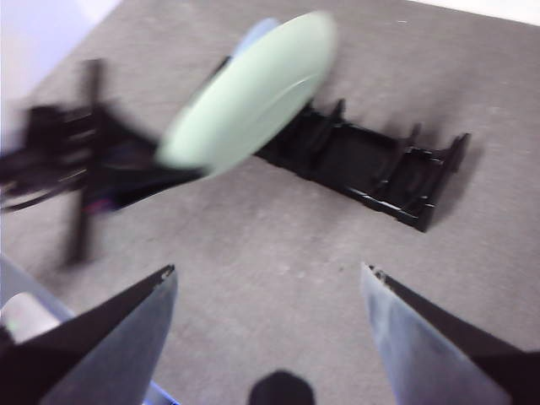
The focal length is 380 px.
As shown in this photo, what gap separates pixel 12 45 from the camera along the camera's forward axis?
0.761 m

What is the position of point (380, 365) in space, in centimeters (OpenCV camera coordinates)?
(12.4, 19.6, 45.6)

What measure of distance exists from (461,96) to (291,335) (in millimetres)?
445

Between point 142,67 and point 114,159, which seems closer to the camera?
point 114,159

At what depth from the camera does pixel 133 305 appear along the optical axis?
3.78 inches

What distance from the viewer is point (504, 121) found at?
565 mm

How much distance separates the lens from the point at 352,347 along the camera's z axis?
18.56 inches

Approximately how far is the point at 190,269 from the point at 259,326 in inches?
5.36

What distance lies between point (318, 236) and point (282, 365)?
17.7 centimetres

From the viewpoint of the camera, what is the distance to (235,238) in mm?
570

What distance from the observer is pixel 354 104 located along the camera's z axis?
63.7 centimetres

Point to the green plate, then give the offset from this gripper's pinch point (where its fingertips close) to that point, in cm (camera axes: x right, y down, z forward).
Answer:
(249,94), offset (-2.4, -12.2, 20.8)

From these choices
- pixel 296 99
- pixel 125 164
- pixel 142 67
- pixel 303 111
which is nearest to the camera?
pixel 125 164

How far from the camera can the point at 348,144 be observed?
0.597 metres

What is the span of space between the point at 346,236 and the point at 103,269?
375 mm

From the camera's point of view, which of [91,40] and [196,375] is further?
[91,40]

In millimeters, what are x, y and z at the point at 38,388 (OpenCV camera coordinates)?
(-39, 31, 62)

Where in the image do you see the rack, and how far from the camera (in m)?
(371, 164), 0.571 m

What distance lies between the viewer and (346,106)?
0.639 metres
